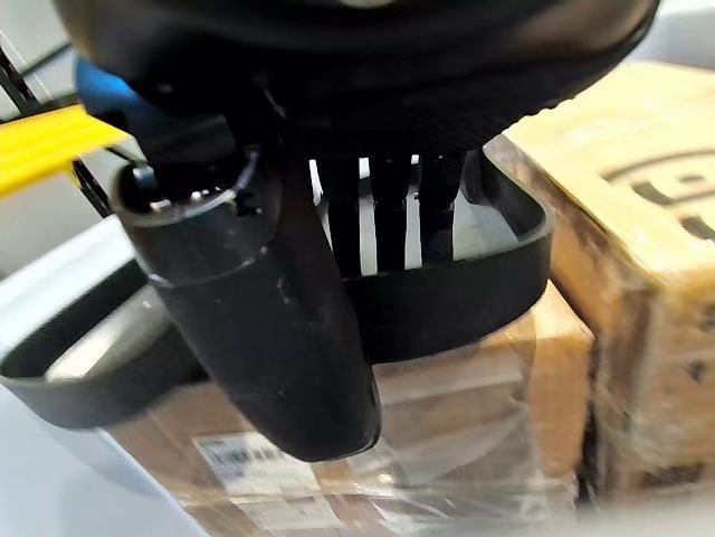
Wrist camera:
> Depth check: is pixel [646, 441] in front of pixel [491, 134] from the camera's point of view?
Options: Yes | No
No
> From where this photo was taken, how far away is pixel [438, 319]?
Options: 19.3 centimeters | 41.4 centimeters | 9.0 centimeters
9.0 centimeters
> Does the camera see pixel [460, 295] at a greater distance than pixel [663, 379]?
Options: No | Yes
No
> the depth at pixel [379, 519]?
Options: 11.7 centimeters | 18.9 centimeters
18.9 centimeters
